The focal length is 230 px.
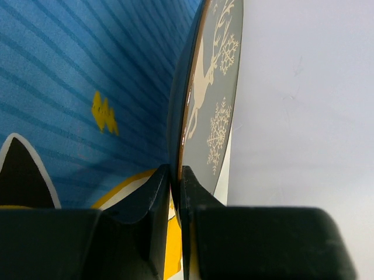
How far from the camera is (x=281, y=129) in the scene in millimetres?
617

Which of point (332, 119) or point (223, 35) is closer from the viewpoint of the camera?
point (223, 35)

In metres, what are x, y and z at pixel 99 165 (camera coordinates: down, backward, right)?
(0.014, -0.144, -0.054)

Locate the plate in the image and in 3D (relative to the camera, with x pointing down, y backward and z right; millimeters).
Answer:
(213,88), at (-50, -203, 26)

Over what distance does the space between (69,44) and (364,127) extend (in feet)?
2.17

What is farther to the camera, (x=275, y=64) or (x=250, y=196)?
(x=250, y=196)

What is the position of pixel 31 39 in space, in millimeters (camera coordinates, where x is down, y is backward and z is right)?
(-44, -95, -65)

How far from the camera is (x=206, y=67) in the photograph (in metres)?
0.17

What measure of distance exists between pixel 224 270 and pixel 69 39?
12.4 cm

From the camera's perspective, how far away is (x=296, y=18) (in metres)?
0.54

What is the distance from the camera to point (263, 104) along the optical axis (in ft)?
2.02

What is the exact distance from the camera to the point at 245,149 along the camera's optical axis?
0.67 meters

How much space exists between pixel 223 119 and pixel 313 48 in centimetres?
43.6

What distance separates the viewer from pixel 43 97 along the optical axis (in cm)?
10.4

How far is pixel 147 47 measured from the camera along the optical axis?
0.594 ft

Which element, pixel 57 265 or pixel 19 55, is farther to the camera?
pixel 19 55

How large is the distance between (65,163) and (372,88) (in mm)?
657

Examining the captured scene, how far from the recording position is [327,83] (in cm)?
55.1
